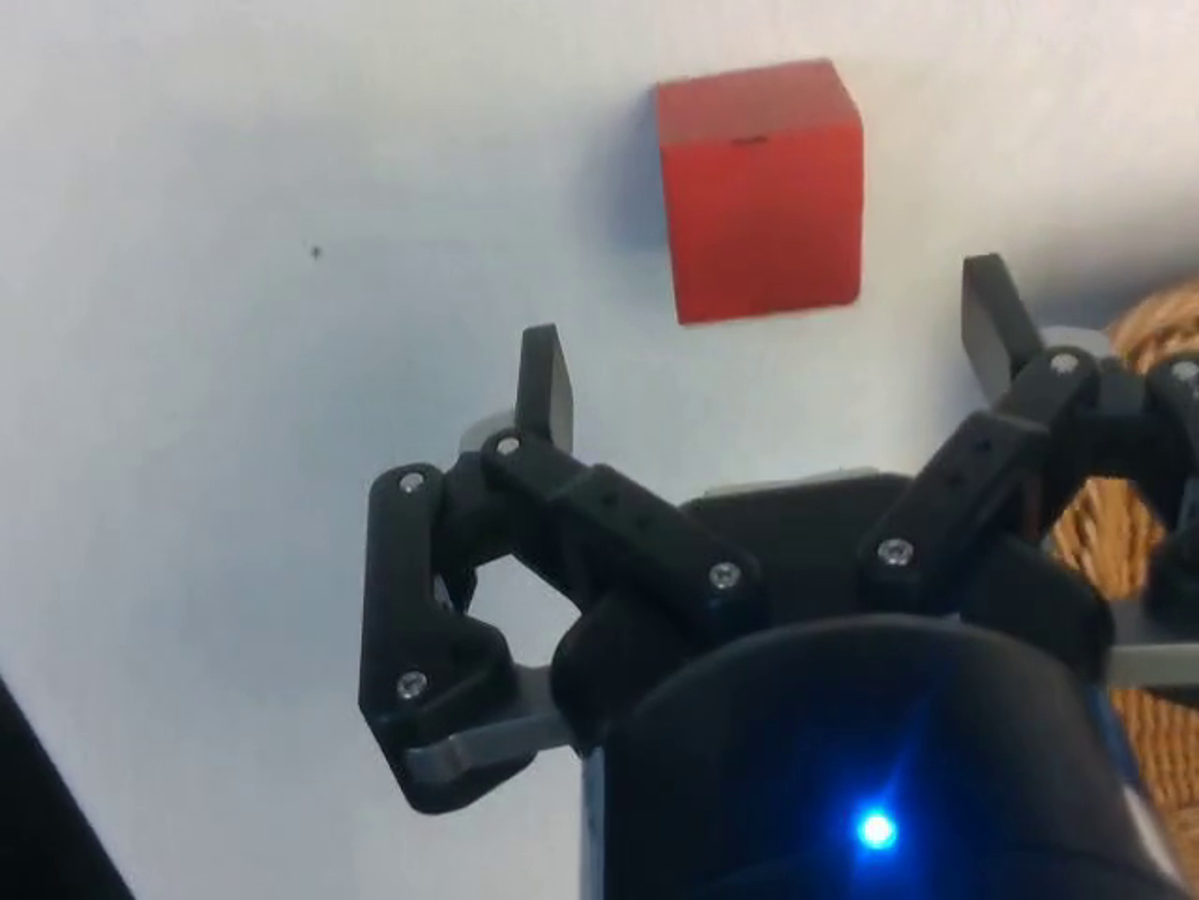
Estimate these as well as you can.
Operator: Width of the red block @ (759,188) please. Use inches. A rough figure will do. Tell me briefly.
Robot: About 2 inches across.
Operator: How far away does the red block @ (759,188) sit from the point where this was shot (inches)? A rough figure will do. Answer in a sentence.
Robot: It's 11 inches away.
